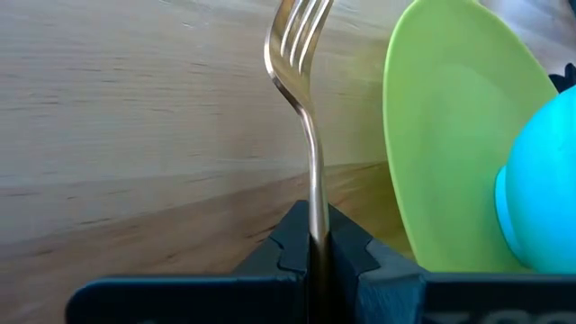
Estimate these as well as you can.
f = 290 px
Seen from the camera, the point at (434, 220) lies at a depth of 134 millimetres.
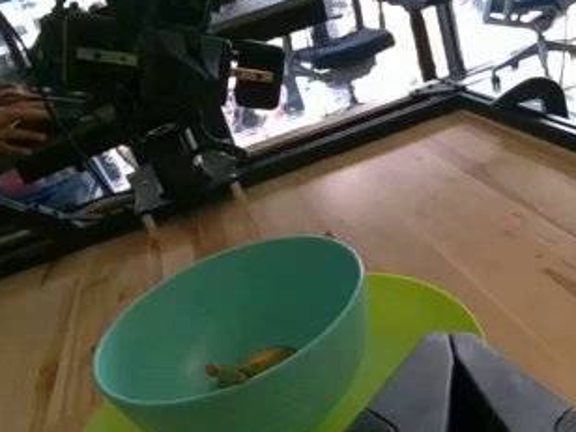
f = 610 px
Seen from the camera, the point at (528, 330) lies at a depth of 361 millimetres.
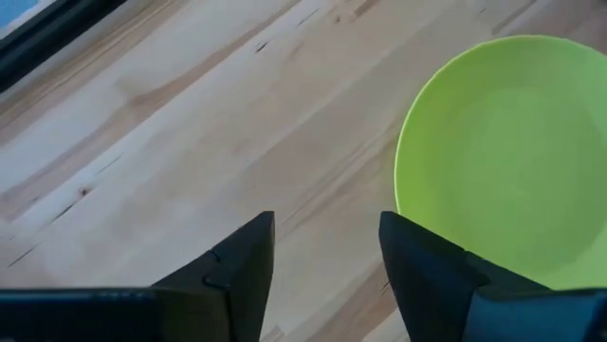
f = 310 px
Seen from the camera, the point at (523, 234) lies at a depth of 273 millimetres.
